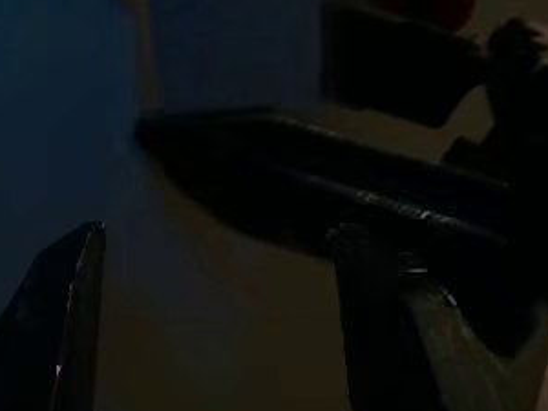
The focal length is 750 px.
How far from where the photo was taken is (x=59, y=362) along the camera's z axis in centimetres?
7.4

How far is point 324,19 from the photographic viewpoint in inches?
7.24

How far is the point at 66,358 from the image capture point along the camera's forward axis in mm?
75

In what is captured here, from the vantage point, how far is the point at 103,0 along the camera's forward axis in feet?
0.647

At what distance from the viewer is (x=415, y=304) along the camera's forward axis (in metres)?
0.081
